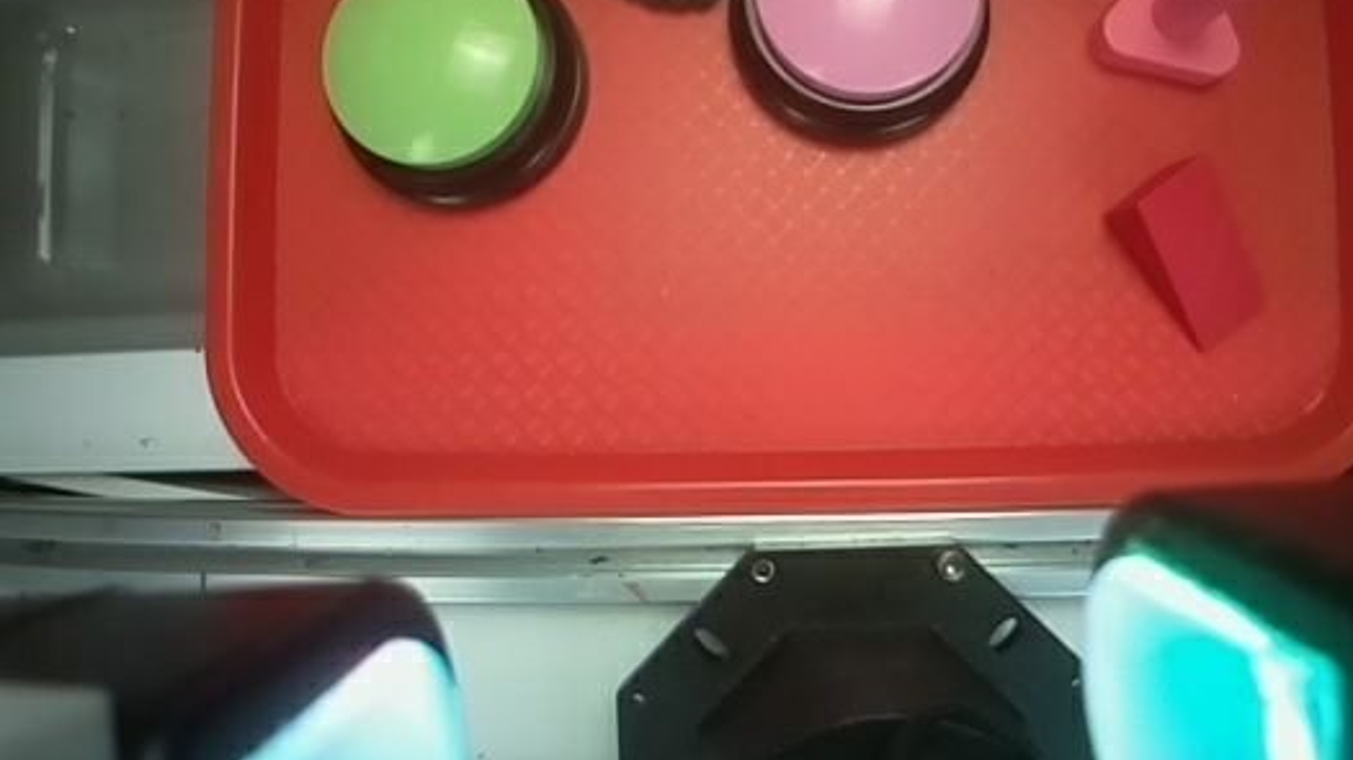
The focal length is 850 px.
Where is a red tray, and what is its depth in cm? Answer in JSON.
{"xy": [771, 367], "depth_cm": 28.4}
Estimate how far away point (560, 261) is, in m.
0.284
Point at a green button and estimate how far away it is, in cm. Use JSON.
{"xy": [436, 63], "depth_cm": 25.2}
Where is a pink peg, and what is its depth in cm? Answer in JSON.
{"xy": [1186, 16], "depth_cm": 26.6}
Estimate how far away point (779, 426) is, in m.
0.283
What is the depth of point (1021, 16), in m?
0.289
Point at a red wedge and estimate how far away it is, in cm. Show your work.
Location: (1191, 246)
Edge pixels: (1151, 287), (1235, 224)
Span in pixels = sqrt((1235 - 1151)^2 + (287 - 224)^2) = 105 px
Physical span ≈ 3.6 cm
Distance from the camera = focal length * physical span / span in pixels = 850 * 3.6 / 105 = 29.1 cm
